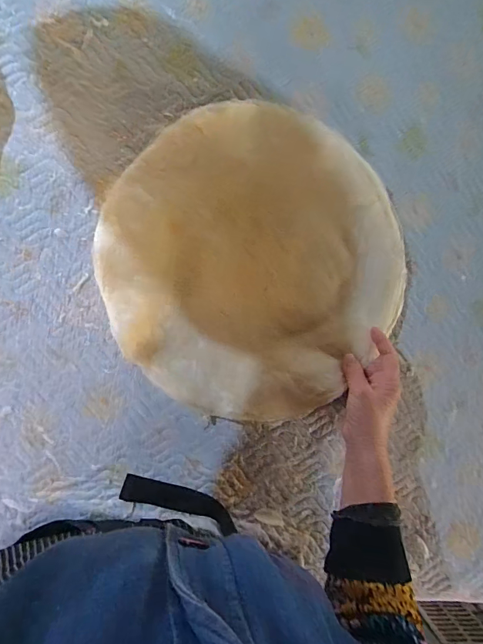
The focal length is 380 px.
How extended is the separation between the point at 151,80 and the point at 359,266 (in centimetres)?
34.4

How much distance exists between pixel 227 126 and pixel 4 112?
0.846 feet

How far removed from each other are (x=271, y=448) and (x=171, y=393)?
148mm

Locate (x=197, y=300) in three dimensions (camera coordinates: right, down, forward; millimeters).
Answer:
(-54, -26, 467)

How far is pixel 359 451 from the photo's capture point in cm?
43.1

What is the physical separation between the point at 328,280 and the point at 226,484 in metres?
0.288

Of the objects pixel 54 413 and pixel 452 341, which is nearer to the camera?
pixel 54 413

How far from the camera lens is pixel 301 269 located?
0.479m

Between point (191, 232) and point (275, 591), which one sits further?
point (191, 232)

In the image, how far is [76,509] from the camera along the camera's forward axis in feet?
1.515

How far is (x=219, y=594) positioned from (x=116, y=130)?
0.482m

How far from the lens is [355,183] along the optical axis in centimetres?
46.4

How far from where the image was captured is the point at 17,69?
0.450m

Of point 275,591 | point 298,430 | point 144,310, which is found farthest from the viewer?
point 298,430

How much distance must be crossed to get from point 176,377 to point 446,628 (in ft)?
3.965

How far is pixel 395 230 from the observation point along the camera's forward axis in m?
0.484

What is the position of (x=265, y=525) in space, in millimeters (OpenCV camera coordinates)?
(31, 260, 489)

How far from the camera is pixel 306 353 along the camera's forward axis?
481 millimetres

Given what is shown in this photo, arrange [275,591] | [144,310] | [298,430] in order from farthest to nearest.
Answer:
[298,430]
[144,310]
[275,591]

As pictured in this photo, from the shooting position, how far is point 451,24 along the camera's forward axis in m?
0.517

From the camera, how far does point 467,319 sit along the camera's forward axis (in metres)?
0.522

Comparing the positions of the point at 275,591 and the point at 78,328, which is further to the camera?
the point at 78,328

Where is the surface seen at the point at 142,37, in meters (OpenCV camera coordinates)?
(-0.120, -0.345, 0.469)
